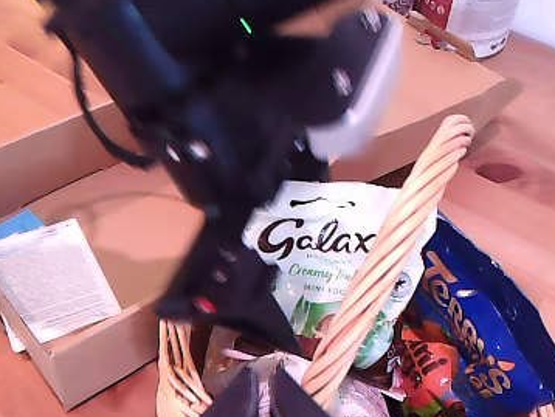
Distance of the paper leaflet near (48,276) from the lens?
A. 92.6 cm
B. 53.2 cm

B.

distance the paper leaflet near (48,276) and point (523,130)
A. 485.3 cm
B. 222.4 cm
C. 101.9 cm
D. 46.7 cm

D.

How far does the camera sit from point (321,98)?
A. 27.5 cm
B. 13.1 cm

A.

Depth check: which is nearer the camera, point (523,130) or point (344,174)?
A. point (344,174)
B. point (523,130)

A.

Report the depth value at point (538,358).
A. 12.3 cm
B. 7.3 cm
C. 34.7 cm
D. 20.7 cm

C.

Need the farther of point (363,89) and point (465,354) from the camera.
A. point (465,354)
B. point (363,89)

A.

camera to point (321,174) distance pls
A. 38.7 cm
B. 76.1 cm

A.

How far is it from point (321,174) over to point (321,98)?
A. 5.8 cm
B. 22.6 cm
C. 3.0 cm
D. 11.5 cm

D.

